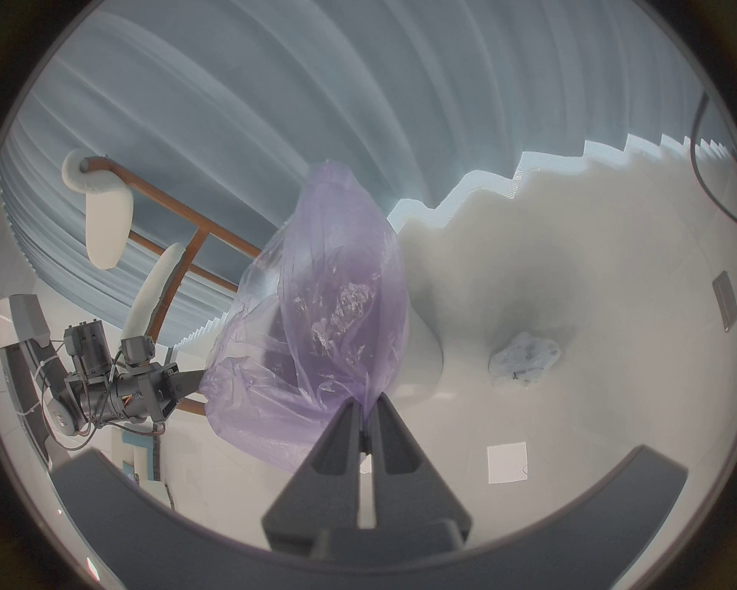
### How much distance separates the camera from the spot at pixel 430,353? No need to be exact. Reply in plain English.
The range from the camera to the spot at pixel 430,353 is 0.31 m.

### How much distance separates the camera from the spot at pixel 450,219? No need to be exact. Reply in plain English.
The range from the camera to the spot at pixel 450,219 is 0.47 m.

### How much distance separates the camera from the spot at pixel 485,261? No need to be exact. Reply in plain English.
The range from the camera to the spot at pixel 485,261 is 0.37 m.

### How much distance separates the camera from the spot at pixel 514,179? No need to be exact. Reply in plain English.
The range from the camera to the spot at pixel 514,179 is 0.39 m.

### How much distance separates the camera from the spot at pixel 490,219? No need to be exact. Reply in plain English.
The range from the camera to the spot at pixel 490,219 is 0.40 m.

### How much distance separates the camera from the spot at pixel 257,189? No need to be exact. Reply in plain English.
The range from the camera to the spot at pixel 257,189 is 0.43 m.

